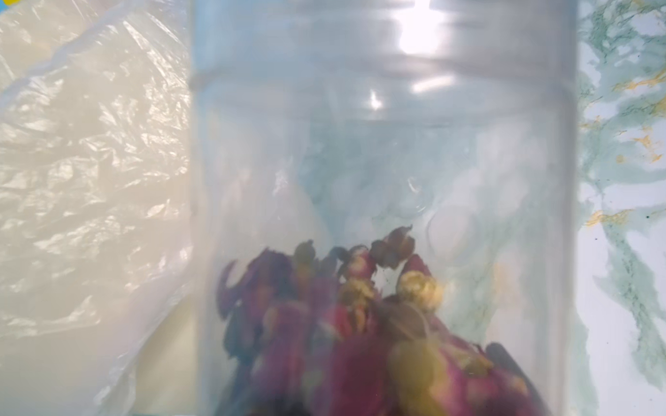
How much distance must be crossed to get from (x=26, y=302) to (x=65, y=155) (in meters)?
0.049

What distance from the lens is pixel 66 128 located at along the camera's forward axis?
126 millimetres

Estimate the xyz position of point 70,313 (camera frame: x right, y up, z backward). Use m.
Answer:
(-0.094, -0.035, -0.136)

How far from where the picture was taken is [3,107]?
0.120 m

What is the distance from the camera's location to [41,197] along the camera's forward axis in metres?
0.125

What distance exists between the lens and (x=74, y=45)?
127 millimetres

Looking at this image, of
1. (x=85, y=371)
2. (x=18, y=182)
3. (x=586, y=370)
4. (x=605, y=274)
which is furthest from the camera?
(x=605, y=274)

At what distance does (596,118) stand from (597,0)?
22.3 centimetres

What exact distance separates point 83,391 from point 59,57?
117 mm

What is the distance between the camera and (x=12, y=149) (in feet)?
0.398

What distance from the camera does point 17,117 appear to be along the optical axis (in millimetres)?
121

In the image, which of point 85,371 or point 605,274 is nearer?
point 85,371

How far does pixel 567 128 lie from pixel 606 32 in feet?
0.602

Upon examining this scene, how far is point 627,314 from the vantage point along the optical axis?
228 mm

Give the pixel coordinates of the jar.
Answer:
(383, 133)

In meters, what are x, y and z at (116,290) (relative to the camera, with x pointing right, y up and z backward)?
(-0.082, -0.029, -0.141)

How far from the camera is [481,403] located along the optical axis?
8.0 centimetres

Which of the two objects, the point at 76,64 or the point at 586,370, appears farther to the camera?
the point at 586,370

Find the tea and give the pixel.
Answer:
(363, 359)
